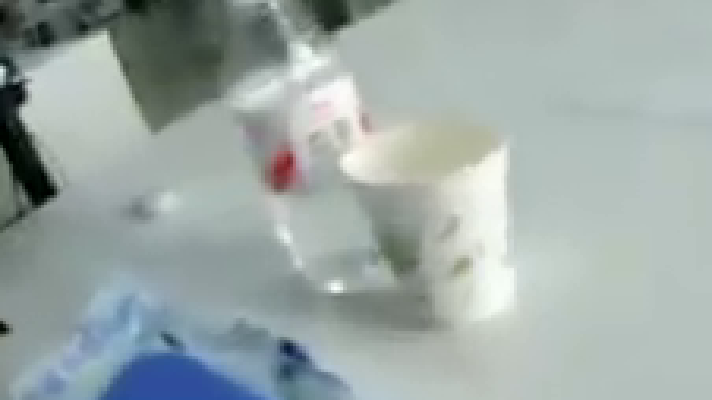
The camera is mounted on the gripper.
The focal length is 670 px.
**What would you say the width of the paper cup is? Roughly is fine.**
Somewhere near 59 mm.

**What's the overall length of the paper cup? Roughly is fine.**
About 93 mm, I think.

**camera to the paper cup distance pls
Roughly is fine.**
260 mm or so.

